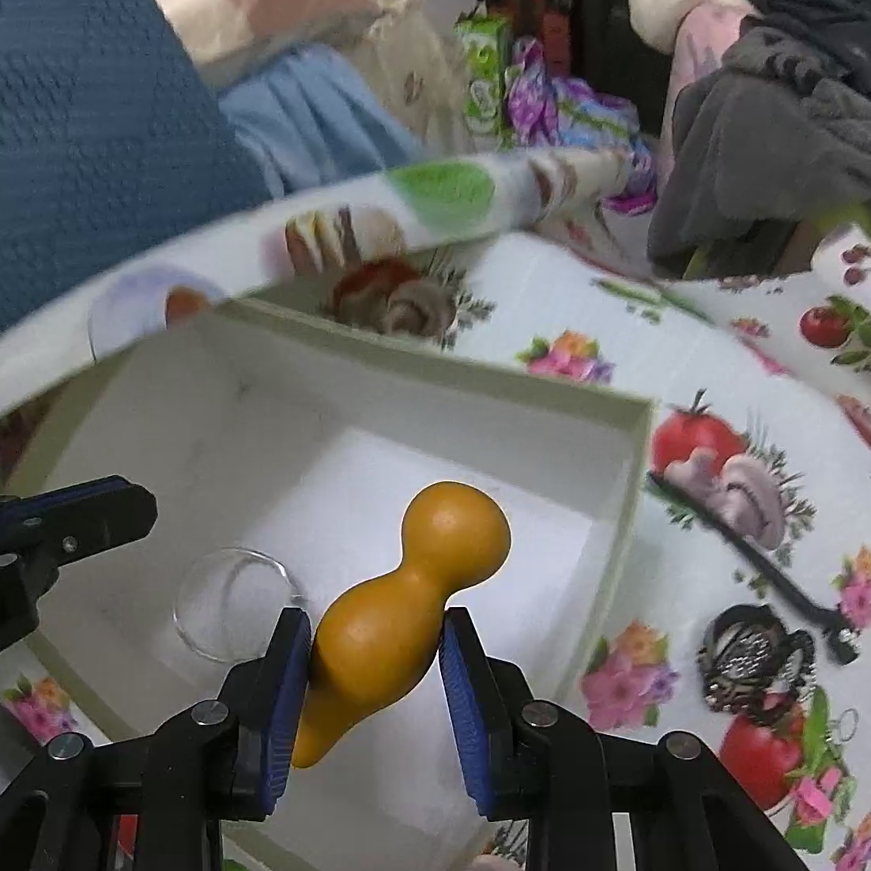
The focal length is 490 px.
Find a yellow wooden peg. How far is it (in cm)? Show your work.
Location: (412, 594)
Edges: (340, 595), (432, 661)
Size in the image = √((432 - 340)² + (661 - 595)²) = 113 px
Real size ≈ 2.6 cm
Distance from the camera = focal length · real size / size in the image = 490 · 2.6 / 113 = 11.3 cm
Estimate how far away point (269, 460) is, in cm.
28.4
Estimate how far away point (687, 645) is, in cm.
19.1
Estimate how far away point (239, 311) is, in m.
0.199
